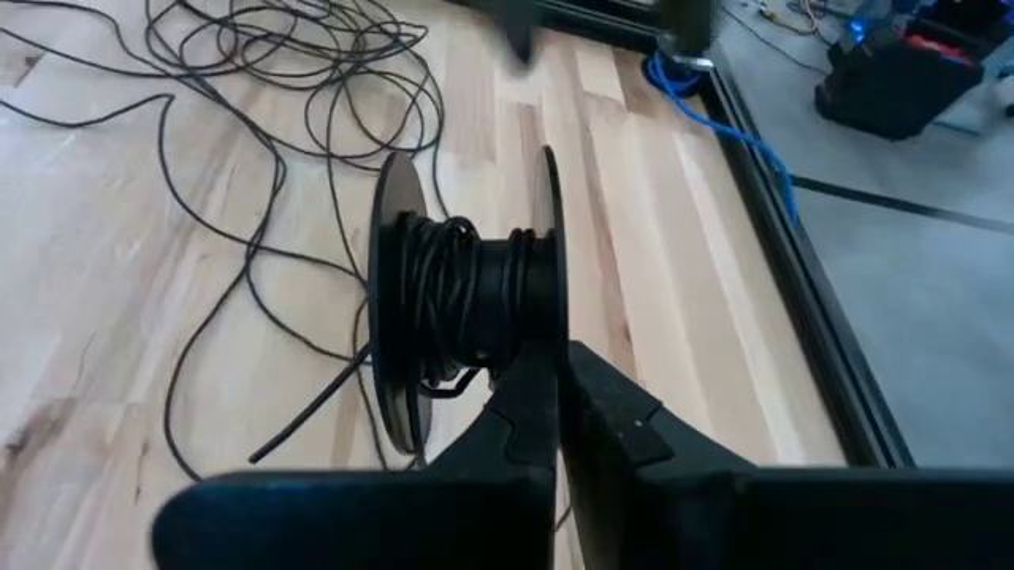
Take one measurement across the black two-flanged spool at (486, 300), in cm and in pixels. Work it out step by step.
Physical size ~ 4.1 cm
Endpoints: (370, 305), (566, 297)
Apparent size = sqrt((566 - 370)**2 + (305 - 297)**2) = 196 px
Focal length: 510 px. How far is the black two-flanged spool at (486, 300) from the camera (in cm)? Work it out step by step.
Distance = focal length * physical size / apparent size = 510 * 4.1 / 196 = 10.7 cm
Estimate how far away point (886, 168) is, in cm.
229.1
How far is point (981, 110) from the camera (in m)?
2.851
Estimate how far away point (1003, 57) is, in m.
2.401
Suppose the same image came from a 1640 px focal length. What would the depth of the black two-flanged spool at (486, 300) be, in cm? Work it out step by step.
Distance = focal length * physical size / apparent size = 1640 * 4.1 / 196 = 34.3 cm
